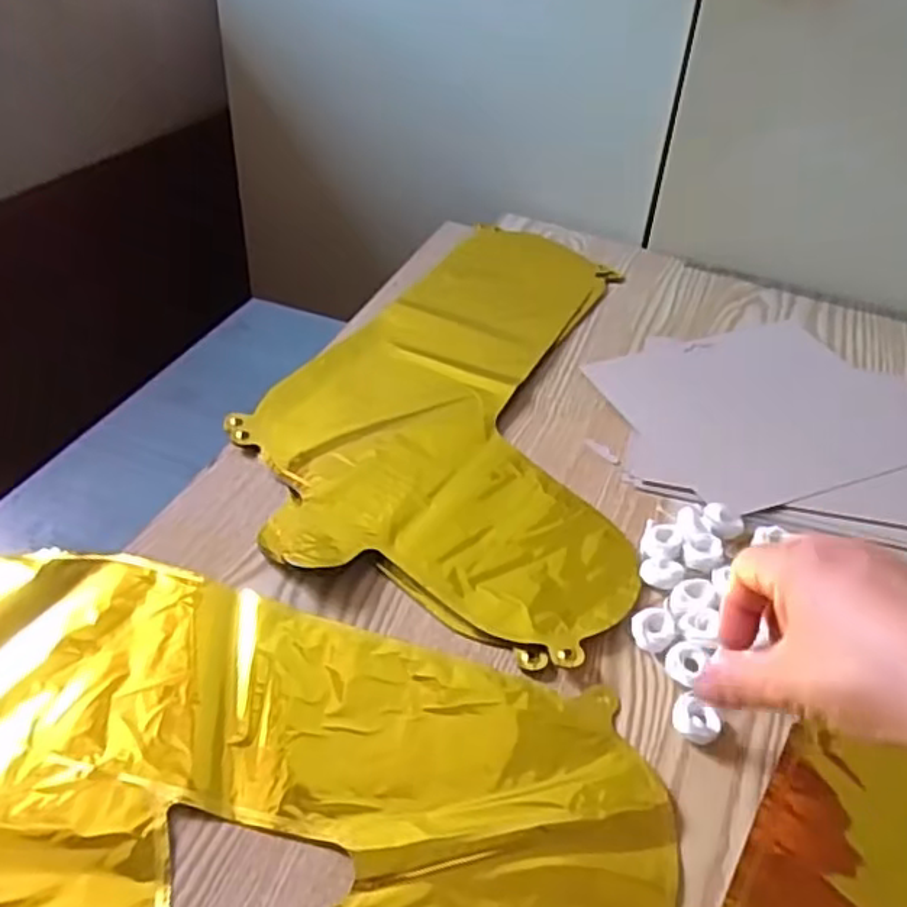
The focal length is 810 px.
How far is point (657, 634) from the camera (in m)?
0.386
